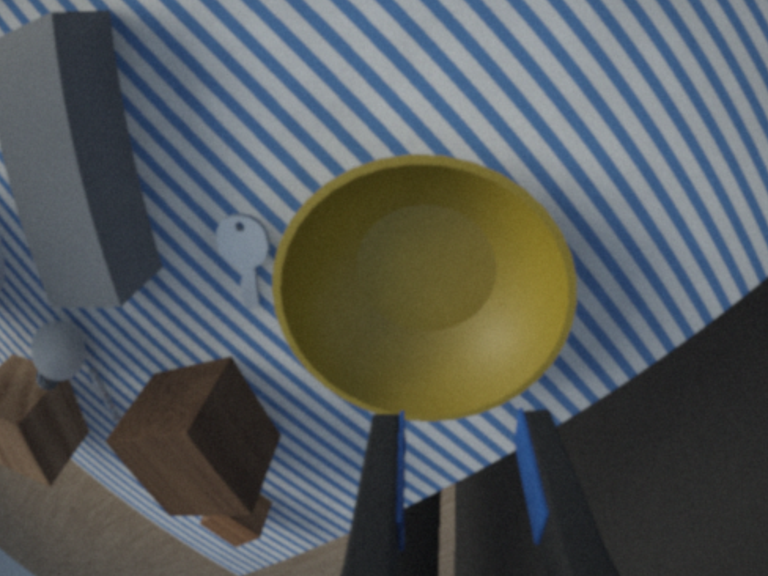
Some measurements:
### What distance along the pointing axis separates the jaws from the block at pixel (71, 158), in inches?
1.9 in

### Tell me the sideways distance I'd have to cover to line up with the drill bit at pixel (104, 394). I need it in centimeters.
left 18.6 cm

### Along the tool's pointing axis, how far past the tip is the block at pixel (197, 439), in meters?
0.033 m

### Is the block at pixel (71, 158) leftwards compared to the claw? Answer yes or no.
yes

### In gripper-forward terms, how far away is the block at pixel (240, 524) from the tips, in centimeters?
5.6 cm

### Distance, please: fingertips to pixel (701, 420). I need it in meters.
0.440 m

